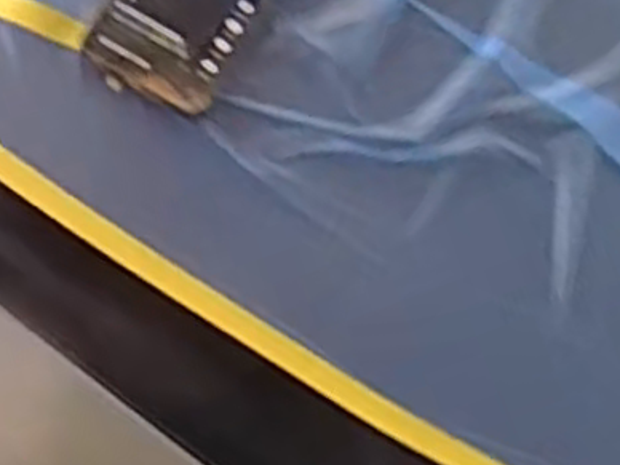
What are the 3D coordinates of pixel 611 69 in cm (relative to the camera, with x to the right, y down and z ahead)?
(17.2, -9.4, 65.4)

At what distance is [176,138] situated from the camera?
598mm

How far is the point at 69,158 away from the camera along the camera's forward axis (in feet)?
1.976

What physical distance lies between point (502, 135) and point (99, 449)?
334mm

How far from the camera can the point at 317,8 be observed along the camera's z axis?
2.031 ft

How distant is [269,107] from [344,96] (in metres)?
0.042

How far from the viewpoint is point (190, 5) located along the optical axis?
1.977ft

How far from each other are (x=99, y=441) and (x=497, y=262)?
0.296 meters

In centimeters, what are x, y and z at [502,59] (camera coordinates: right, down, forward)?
(10.7, -9.7, 63.5)

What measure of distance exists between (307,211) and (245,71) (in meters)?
0.083

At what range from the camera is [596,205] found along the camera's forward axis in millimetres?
628

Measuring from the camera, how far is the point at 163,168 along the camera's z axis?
60.3cm

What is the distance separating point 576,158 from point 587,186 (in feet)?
0.053

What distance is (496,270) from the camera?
617 mm

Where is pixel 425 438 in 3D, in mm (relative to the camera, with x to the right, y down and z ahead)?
(60, 107, 588)

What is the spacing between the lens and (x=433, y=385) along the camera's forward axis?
2.018 feet

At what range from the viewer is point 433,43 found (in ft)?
2.077
